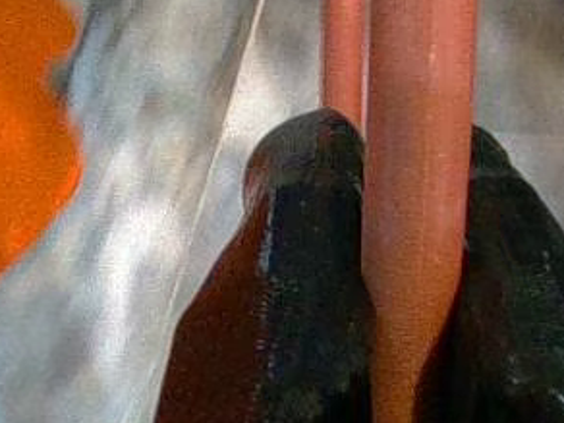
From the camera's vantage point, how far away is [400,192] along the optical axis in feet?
0.206

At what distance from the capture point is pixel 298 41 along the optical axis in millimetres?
754

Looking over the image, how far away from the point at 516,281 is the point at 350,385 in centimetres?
1.6

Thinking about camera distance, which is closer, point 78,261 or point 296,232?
point 296,232

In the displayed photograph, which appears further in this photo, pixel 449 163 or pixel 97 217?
pixel 97 217

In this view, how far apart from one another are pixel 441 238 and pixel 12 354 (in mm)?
676

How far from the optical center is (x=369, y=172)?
0.211 ft

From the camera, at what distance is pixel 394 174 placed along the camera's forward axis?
0.063 meters

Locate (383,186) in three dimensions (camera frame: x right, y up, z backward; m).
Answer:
(0.008, 0.002, -0.064)

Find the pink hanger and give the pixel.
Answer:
(408, 41)

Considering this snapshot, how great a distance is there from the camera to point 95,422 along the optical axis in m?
0.677

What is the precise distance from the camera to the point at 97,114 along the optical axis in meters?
0.733

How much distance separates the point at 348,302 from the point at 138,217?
2.177 ft

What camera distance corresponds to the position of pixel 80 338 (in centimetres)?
69.0

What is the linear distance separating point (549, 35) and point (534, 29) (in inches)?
0.68

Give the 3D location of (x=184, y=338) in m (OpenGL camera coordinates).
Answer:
(-0.008, -0.010, -0.063)

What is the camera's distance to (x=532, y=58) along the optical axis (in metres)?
0.786
